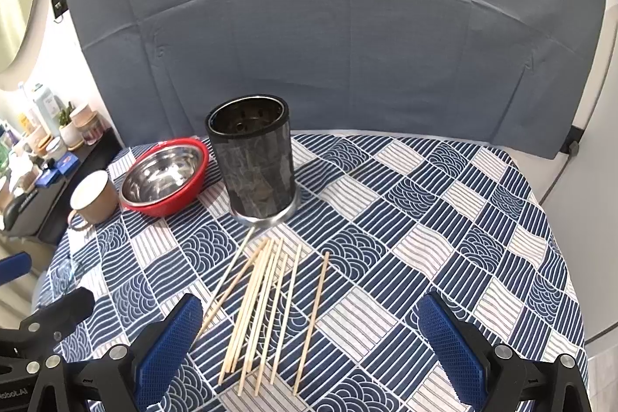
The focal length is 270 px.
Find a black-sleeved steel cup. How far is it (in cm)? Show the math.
Position in the image: (258, 190)
Opposite edges: (219, 166), (291, 156)
Span in pixels = √((291 - 219)² + (166 - 156)²) = 73 px
Physical span ≈ 9.5 cm
Distance from the camera = focal length × physical span / span in pixels = 270 × 9.5 / 73 = 35.1 cm
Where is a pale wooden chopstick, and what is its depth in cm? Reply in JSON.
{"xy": [326, 261], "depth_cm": 35.9}
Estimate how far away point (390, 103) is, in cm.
47.7
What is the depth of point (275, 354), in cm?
28.6
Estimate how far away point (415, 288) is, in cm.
32.6
